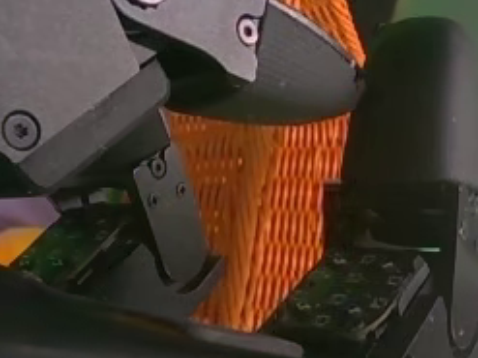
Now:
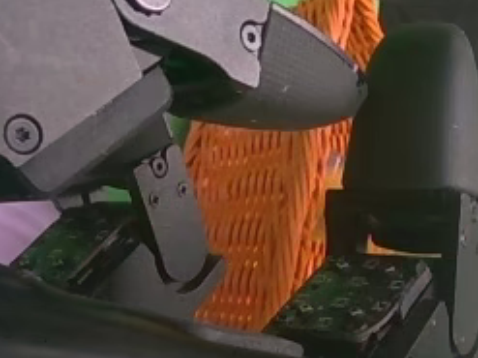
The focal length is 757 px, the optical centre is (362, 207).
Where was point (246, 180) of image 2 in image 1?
[205, 148]
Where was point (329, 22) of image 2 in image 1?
out of view
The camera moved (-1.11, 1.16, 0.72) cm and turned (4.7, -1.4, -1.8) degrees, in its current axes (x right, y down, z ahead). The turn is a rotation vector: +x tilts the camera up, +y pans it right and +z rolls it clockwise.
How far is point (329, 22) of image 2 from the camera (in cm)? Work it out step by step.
In image 1: out of view, so can't triangulate
Estimated depth ≈ 36.7 cm
